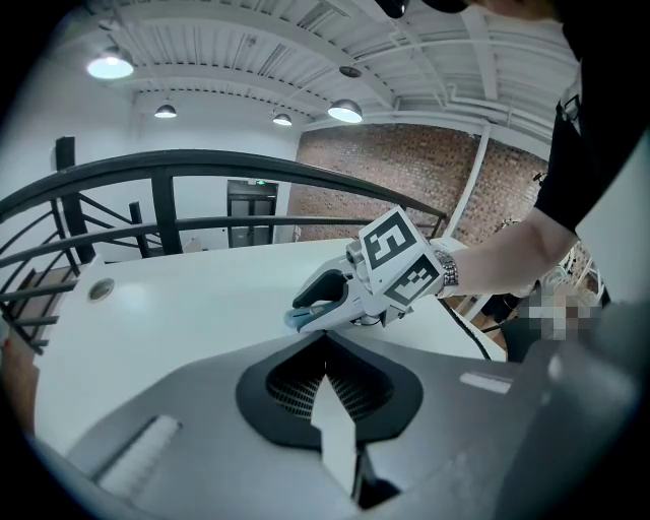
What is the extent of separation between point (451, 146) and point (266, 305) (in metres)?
3.325

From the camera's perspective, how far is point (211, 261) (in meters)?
0.285

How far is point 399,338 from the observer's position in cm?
24.9

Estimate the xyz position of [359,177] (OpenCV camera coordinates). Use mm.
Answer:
(792, -1947, 3399)

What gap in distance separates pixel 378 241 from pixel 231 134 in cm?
563.4

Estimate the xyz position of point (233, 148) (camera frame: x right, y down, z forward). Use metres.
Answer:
(-2.834, -3.332, 3.659)

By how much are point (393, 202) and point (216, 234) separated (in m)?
5.027

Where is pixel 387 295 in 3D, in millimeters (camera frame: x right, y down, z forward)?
(55, 34, 130)

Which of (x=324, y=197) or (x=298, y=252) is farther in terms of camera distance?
(x=324, y=197)

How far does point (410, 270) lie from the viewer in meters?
0.119

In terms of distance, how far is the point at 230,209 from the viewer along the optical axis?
14.988ft

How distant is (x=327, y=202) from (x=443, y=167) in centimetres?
302.5

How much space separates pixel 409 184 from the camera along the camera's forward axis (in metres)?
2.540

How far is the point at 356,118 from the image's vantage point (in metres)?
1.791

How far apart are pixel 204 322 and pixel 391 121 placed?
157.48 inches

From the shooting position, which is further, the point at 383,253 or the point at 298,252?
the point at 298,252

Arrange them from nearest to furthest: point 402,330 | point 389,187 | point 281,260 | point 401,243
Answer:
point 401,243, point 402,330, point 281,260, point 389,187

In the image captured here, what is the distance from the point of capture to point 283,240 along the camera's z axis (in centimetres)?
575.7

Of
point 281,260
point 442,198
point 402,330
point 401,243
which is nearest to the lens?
point 401,243

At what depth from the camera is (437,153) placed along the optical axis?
201.5 centimetres

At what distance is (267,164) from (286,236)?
5.499m

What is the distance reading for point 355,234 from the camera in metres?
3.690
